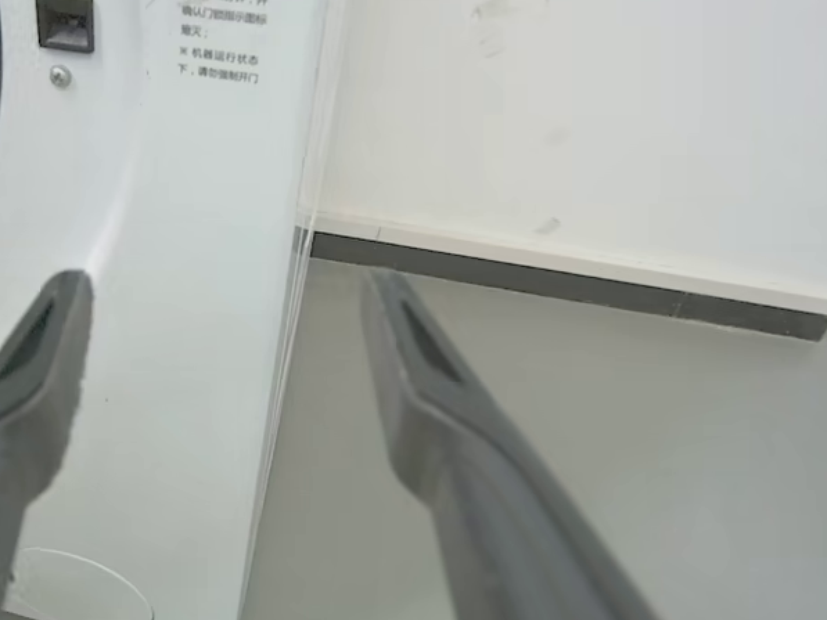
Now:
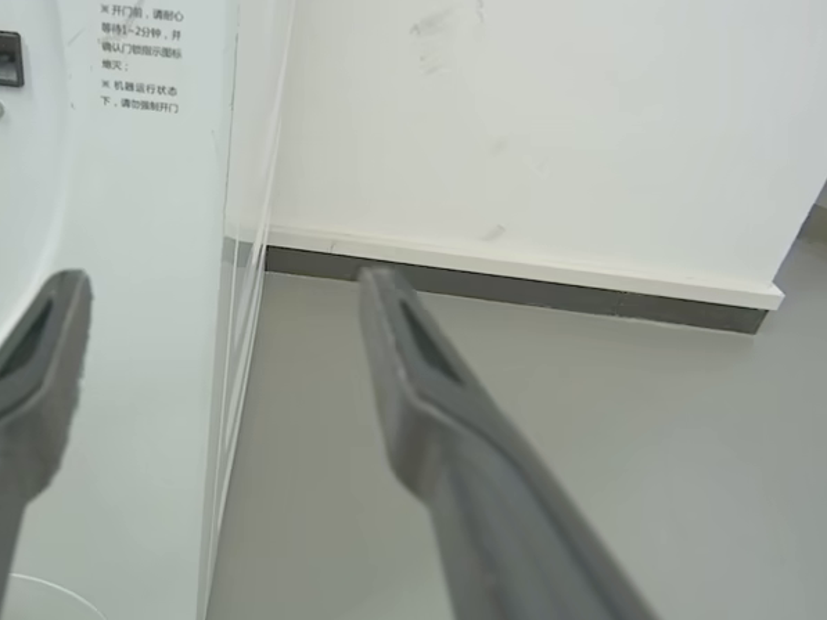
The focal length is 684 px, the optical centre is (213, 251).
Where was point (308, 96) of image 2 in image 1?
[361, 78]
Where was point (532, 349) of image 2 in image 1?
[583, 347]
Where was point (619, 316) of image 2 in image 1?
[675, 316]
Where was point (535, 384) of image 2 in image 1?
[585, 383]
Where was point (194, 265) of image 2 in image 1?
[263, 244]
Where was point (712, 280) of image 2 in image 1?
[777, 283]
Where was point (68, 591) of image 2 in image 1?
[110, 571]
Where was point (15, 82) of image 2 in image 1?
[86, 48]
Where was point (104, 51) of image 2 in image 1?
[184, 16]
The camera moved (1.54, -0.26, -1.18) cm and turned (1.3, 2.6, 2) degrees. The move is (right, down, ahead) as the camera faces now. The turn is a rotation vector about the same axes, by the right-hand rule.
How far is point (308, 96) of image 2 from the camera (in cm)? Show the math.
In image 1: (361, 78)
Lens distortion: small
With the camera's turn undone = (361, 78) rotated by (-1.3, -2.6, -2) degrees = (322, 91)
Shift in x = 322 - 308 = 14 px
Pixels from centre = 322 - 213 = 109 px
Depth = (focal length × move right - pixels from centre × move ahead) / shift = (684 × 1.54 - 109 × (-1.18)) / 14 = (1053.36 - (-128.62)) / 14 = 1181.98 / 14 = 84.4 cm
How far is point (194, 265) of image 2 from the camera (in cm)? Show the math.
In image 1: (263, 244)
Lens distortion: small
With the camera's turn undone = (263, 244) rotated by (-1.3, -2.6, -2) degrees = (232, 258)
Shift in x = 232 - 194 = 38 px
Pixels from centre = 232 - 213 = 19 px
Depth = (focal length × move right - pixels from centre × move ahead) / shift = (684 × 1.54 - 19 × (-1.18)) / 38 = (1053.36 - (-22.42)) / 38 = 1075.78 / 38 = 28.3 cm
